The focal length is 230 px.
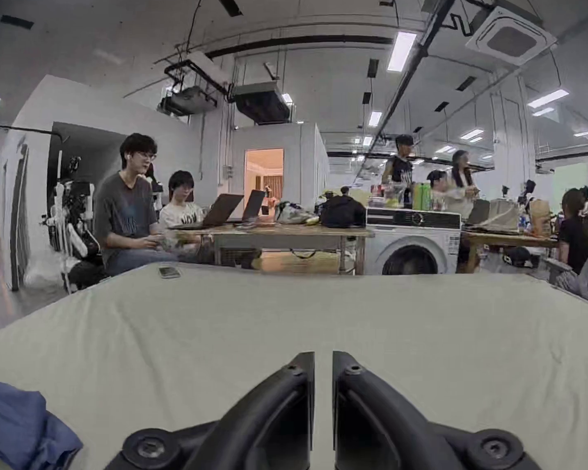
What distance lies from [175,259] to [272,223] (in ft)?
1.922

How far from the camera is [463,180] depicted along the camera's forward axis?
7.148 feet

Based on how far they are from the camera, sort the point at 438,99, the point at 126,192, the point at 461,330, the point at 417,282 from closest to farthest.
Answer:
the point at 461,330 < the point at 417,282 < the point at 126,192 < the point at 438,99

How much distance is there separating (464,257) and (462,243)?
0.091 m

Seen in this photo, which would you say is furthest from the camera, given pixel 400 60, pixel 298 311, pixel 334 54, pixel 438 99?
pixel 438 99

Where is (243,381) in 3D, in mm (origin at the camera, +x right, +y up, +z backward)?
(-88, -235, -326)

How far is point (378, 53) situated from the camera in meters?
4.803

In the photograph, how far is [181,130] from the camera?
5183 millimetres

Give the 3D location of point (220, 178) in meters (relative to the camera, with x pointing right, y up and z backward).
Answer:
(-1.935, 1.499, -5.874)

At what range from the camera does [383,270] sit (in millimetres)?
1257

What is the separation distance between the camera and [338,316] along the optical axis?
564mm

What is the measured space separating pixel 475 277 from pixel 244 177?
6.168m

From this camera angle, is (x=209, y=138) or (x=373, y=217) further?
(x=209, y=138)

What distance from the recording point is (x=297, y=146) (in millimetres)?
6073

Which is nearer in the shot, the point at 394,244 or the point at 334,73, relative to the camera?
the point at 394,244

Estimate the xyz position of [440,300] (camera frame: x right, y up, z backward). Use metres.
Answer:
(0.462, -0.206, -0.624)

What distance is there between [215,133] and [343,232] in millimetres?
5791

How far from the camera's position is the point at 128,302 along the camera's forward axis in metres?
0.585

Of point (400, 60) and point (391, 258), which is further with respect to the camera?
point (400, 60)

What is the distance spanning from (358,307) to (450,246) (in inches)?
35.54

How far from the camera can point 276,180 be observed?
6669mm

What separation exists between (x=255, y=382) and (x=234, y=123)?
6.969 metres

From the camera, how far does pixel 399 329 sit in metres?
0.478
